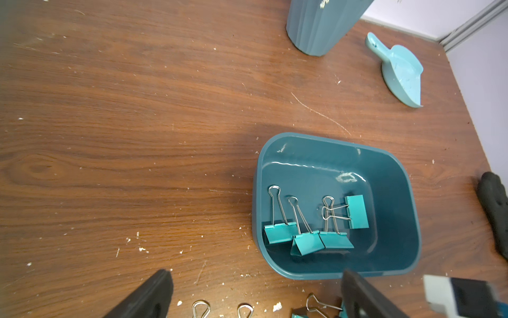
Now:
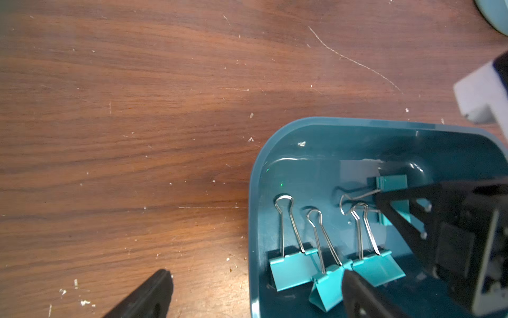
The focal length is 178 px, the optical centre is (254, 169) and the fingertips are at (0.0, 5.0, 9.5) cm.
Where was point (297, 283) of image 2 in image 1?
[282, 240]
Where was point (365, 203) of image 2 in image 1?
[327, 196]
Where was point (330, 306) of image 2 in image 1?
[305, 253]
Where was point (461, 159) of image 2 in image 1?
[383, 169]
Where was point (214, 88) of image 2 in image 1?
[235, 121]
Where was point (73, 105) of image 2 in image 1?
[151, 123]
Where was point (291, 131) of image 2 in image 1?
[278, 138]
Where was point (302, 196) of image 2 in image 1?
[285, 188]
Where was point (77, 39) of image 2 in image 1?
[158, 88]
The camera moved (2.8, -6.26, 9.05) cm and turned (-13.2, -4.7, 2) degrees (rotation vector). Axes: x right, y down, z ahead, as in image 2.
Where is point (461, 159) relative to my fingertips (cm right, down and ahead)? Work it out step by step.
Same point in image 1: (383, 169)
Lens distortion: small
With the camera's turn undone = (383, 169) rotated by (13.2, 4.7, -2) degrees = (411, 120)
Shift in x = 411 - 461 = -50 px
Pixels from centre = 411 - 254 = 157 px
Depth = (focal length * move right - pixels from centre * move ahead) / shift = (178 * 2.8 - 157 * 9.05) / (-50) = (498.4 - 1420.85) / (-50) = -922.45 / (-50) = 18.4 cm
Right of the camera = (x - centre x) * depth / focal length = (461 - 254) * 18.4 / 178 = 21.4 cm
Down from the camera = (y - centre y) * depth / focal length = (159 - 169) * 18.4 / 178 = -1.0 cm
From the fingertips = (right, down, depth) - fingertips = (21.4, -1.0, 18.4) - (0.0, 5.0, 9.5) = (21.4, -6.0, 8.9) cm
If I closed now, would that point be between the fingertips? no
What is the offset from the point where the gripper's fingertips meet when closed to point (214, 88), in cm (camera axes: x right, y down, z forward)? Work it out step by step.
Same point in image 1: (235, 121)
Lens distortion: small
With the camera's turn undone = (235, 121) rotated by (13.2, 4.7, -2) degrees = (246, 74)
Shift in x = 246 - 214 = 32 px
Pixels from centre = 246 - 254 = -8 px
Depth = (focal length * move right - pixels from centre * move ahead) / shift = (178 * 2.8 - (-8) * 9.05) / 32 = (498.4 - (-72.4)) / 32 = 570.8 / 32 = 17.8 cm
Right of the camera ~ -3.9 cm
Down from the camera ~ -7.6 cm
From the fingertips = (right, down, depth) - fingertips = (-3.9, -7.6, 17.8) - (0.0, 5.0, 9.5) = (-3.9, -12.6, 8.3) cm
If I closed now, would that point be between the fingertips? no
